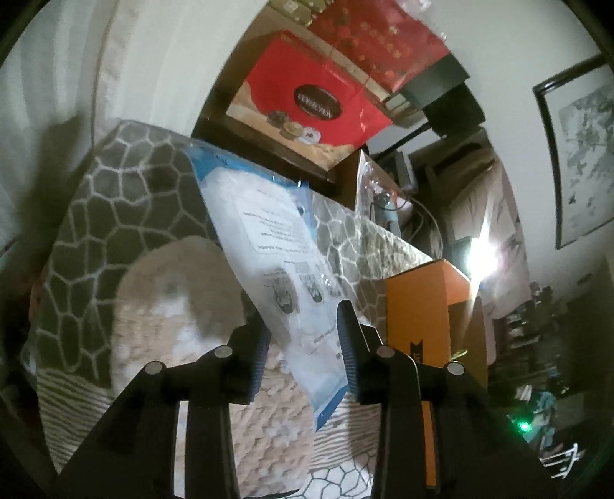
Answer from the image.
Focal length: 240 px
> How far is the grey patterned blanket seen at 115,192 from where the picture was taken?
Around 5.8 inches.
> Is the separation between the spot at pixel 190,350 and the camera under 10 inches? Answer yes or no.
yes
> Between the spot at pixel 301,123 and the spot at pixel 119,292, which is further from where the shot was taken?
The more distant is the spot at pixel 301,123.
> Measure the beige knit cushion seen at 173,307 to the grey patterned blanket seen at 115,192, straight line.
The distance is about 4.6 inches.
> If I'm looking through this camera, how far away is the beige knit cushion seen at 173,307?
Approximately 4.8 inches.
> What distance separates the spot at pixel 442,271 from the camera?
I'd say 10.0 inches.
